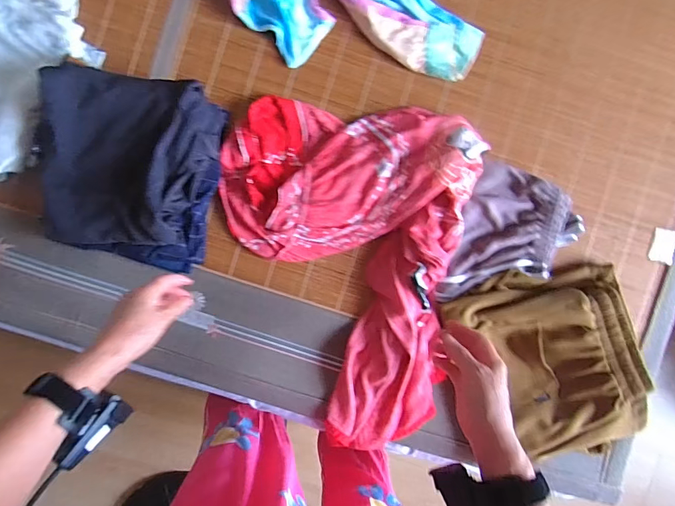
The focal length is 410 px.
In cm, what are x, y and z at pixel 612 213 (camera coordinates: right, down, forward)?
(44.3, -6.4, 66.4)

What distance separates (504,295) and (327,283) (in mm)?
270

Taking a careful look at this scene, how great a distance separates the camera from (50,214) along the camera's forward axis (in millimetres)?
596

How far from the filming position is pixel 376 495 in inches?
26.12

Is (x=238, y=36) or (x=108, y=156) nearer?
(x=108, y=156)

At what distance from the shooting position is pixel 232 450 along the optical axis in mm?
617

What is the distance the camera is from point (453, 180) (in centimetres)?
59.4

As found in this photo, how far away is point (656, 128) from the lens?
663 mm

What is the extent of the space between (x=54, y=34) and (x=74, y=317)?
1.398ft

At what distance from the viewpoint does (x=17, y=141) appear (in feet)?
1.94

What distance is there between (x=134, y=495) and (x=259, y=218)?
1066mm

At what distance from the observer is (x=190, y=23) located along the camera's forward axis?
2.096ft

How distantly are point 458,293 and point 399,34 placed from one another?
40.7 cm

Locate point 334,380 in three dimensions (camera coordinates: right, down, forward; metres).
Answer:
(-0.004, 0.197, 0.635)

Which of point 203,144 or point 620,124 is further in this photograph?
point 620,124

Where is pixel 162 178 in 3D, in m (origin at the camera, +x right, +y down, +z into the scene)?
(-0.236, -0.101, 0.556)

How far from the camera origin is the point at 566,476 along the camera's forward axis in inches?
25.79

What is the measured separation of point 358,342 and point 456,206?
252mm

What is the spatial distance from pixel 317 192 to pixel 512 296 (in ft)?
1.09

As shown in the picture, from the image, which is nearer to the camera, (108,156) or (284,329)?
(108,156)

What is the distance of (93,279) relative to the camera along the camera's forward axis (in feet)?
2.12
